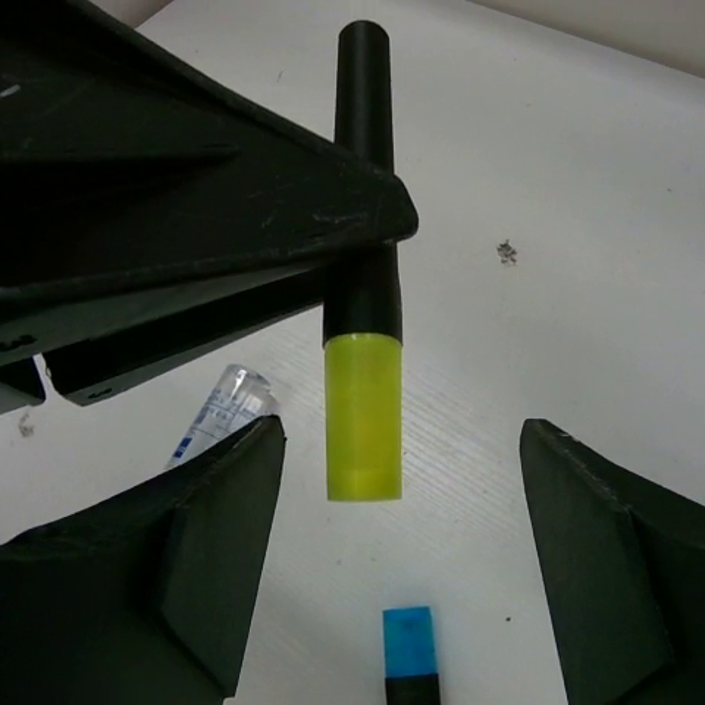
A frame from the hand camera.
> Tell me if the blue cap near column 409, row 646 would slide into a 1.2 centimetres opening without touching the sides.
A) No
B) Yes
A) No
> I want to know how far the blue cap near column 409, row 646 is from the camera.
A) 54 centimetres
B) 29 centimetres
B) 29 centimetres
